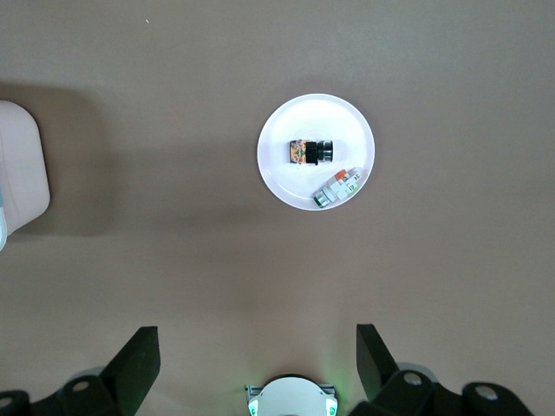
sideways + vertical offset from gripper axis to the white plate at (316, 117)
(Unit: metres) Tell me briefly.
Translate 0.073 m to the right and 0.160 m up.

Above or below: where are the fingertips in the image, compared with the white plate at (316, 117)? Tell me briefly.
The fingertips appear below the white plate at (316, 117) in the image.

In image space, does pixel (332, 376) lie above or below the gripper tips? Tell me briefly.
Pixel (332, 376) appears below the gripper tips in the photo.

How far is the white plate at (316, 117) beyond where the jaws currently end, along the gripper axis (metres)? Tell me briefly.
0.377 m.

